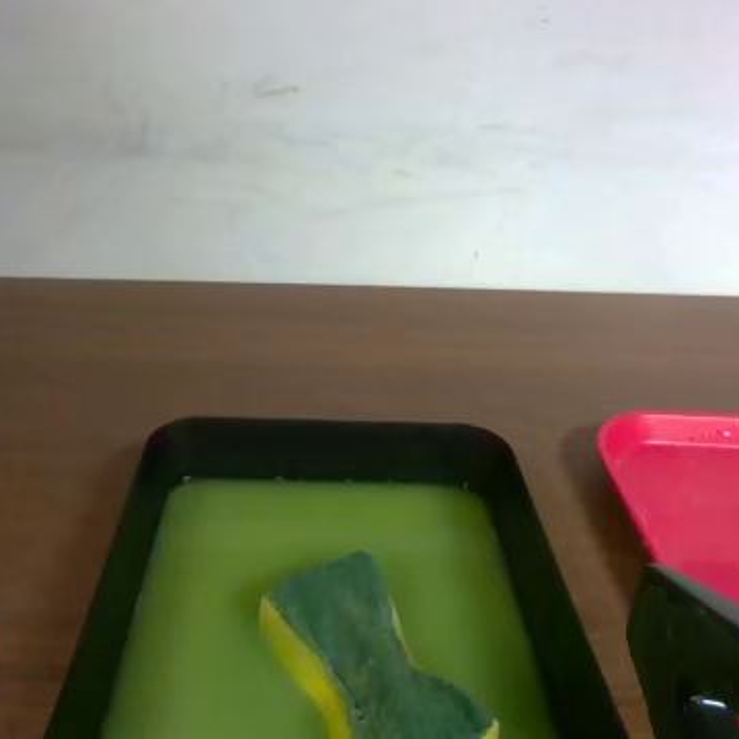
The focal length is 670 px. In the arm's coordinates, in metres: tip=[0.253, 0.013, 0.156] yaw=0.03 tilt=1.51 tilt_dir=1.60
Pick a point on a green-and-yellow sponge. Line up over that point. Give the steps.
Green-and-yellow sponge: at (331, 627)
Spot straight below the gripper: below the picture
Offset right in the picture ≈ 0.013 m
Offset up in the picture ≈ 0.111 m
Picture right, in the arm's axes = (cos(yaw), sin(yaw)) = (cos(0.03), sin(0.03)) = (1.000, 0.030)
Picture up, in the arm's axes = (-sin(yaw), cos(yaw)) = (-0.030, 1.000)
Move = offset right · picture right + offset up · picture up = 0.013 · (1.000, 0.030) + 0.111 · (-0.030, 1.000) = (0.010, 0.111) m
New position = tip + move = (0.253, 0.013) + (0.010, 0.111) = (0.263, 0.124) m
Length of the move = √(0.010² + 0.111²) = 0.111 m
Lined up before moving (within 0.02 m)? 0.111 ≥ 0.02, so no
